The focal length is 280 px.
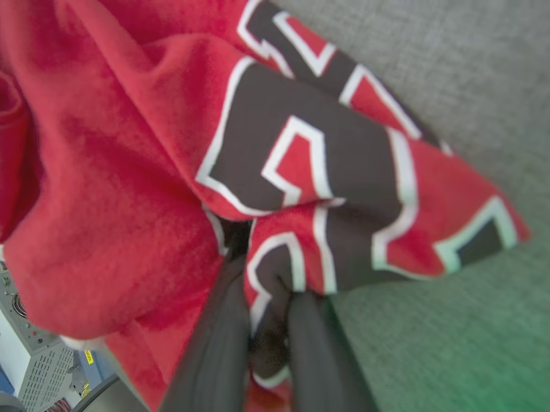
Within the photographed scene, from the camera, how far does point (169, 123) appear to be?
74mm

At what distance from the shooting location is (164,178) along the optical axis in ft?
0.277

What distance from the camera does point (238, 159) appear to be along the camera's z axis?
0.073m

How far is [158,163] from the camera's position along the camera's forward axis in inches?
3.30

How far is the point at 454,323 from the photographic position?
66mm

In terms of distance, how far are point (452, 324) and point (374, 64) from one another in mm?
62

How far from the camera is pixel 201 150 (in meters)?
0.077

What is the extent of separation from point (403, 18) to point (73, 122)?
0.089m

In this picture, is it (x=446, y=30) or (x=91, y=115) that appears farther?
(x=91, y=115)

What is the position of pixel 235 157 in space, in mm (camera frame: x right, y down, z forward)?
(-11, -13, 73)

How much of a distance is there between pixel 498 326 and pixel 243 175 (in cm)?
6.7

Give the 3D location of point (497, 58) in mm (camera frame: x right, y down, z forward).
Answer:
(42, -28, 52)

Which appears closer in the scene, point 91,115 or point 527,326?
point 527,326

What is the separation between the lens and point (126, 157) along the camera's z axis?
82 mm

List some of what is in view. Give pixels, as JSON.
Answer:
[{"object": "garment", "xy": [128, 201]}, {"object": "white equipment box", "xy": [12, 338]}]

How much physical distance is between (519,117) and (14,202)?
143 millimetres

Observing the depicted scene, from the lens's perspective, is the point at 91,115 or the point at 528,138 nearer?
the point at 528,138

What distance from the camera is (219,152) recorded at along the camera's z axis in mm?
75
